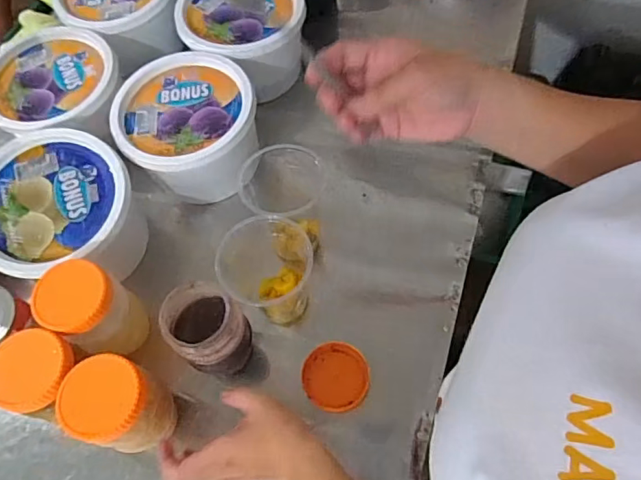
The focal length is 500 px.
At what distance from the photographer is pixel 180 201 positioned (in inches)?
27.05

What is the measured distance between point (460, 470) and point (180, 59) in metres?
0.591

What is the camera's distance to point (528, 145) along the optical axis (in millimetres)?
392

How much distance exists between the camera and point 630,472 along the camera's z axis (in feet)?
0.644

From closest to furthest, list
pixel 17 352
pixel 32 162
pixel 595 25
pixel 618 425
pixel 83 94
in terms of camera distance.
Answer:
pixel 618 425 → pixel 17 352 → pixel 32 162 → pixel 83 94 → pixel 595 25

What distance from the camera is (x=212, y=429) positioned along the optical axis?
1.827 feet

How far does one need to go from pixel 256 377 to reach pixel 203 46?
42.8 centimetres

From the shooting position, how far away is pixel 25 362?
0.444m

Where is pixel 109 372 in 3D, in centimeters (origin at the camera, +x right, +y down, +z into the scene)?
(-18.6, 11.7, 43.8)

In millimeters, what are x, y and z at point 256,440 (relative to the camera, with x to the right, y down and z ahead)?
(-55, 173, 430)

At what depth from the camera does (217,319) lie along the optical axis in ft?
1.644

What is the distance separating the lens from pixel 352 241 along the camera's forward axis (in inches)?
25.10

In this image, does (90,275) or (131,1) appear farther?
(131,1)

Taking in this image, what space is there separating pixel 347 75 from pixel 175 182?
0.982ft

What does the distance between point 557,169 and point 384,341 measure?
29.7 cm

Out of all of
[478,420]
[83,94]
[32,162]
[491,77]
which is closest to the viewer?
[478,420]

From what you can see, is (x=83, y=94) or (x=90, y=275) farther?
(x=83, y=94)

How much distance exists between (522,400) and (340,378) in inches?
12.77

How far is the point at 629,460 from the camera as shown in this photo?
0.198 metres

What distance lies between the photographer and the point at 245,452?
0.435m

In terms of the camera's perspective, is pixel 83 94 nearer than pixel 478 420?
No

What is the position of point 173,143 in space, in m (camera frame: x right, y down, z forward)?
(-0.174, -0.115, 0.591)

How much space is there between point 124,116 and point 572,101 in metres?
0.493
